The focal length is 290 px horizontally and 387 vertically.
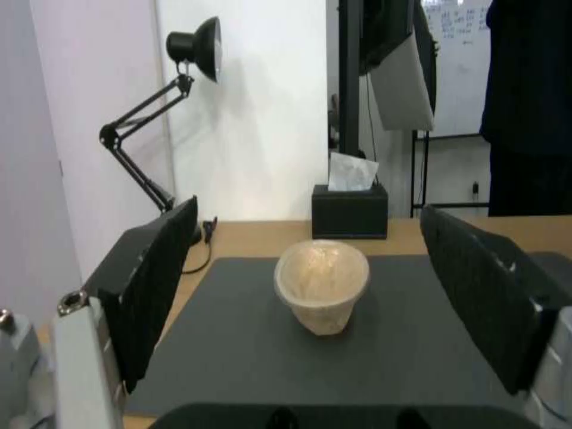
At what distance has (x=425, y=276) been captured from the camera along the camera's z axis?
1.912 ft

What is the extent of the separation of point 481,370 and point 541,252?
0.421 m

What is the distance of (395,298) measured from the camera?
0.521 metres

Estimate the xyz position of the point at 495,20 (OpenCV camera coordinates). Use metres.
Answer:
(0.909, -0.632, 1.241)

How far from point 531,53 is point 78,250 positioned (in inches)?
70.42

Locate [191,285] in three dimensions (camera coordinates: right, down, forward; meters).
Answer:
(-0.196, 0.110, 0.612)

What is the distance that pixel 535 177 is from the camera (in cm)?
115.3

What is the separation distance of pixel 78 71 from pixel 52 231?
16.03 inches

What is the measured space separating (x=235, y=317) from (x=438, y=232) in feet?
1.433

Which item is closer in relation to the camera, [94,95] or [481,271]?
[481,271]

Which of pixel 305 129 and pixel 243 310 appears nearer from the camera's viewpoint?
pixel 243 310

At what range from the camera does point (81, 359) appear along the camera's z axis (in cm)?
6.3

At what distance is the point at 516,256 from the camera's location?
0.089 meters

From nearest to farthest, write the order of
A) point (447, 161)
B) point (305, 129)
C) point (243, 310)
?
point (243, 310) → point (305, 129) → point (447, 161)

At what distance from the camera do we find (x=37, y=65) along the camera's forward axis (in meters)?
0.924

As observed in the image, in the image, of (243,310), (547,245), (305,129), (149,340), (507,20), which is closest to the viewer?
(149,340)

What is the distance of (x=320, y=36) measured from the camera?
0.850m

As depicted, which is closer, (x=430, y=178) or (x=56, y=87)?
(x=56, y=87)

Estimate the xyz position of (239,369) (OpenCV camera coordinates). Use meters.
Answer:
(-0.063, 0.161, 0.405)

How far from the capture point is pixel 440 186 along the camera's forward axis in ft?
9.312

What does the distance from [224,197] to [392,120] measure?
4.925 feet

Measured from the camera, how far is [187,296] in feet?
1.889

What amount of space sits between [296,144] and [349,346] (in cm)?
57.8
